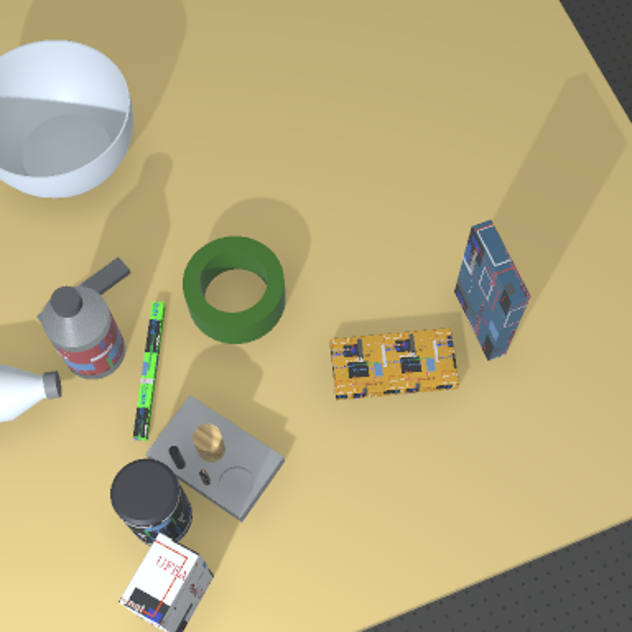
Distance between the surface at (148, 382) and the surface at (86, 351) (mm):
92
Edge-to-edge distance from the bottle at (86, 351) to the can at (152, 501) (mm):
142
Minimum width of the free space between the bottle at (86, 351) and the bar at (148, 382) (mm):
24
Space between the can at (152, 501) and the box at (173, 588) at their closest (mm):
13
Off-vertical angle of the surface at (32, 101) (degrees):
34
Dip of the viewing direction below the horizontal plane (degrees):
67
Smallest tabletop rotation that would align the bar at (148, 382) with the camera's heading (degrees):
6
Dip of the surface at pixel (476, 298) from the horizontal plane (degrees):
90
